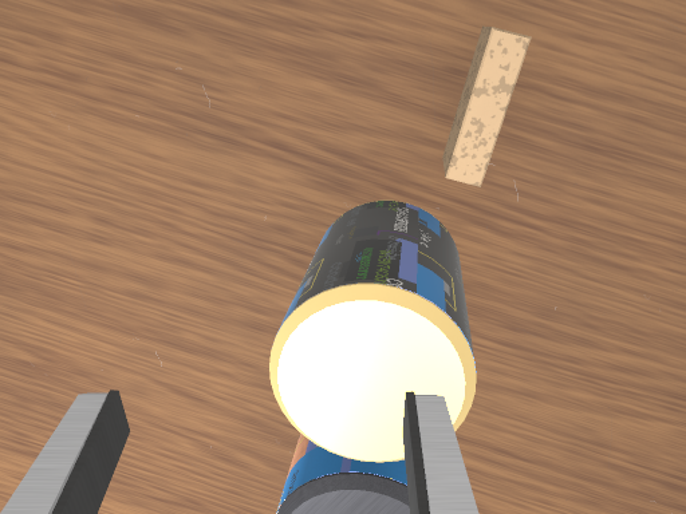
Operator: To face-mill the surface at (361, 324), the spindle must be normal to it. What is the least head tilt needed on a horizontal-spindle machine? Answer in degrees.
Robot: 90
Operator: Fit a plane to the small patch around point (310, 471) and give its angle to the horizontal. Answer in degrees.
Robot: 90
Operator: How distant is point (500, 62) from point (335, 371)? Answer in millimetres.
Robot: 132
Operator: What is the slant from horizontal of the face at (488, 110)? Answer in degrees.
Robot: 0
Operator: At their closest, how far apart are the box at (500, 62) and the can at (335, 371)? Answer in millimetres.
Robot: 26
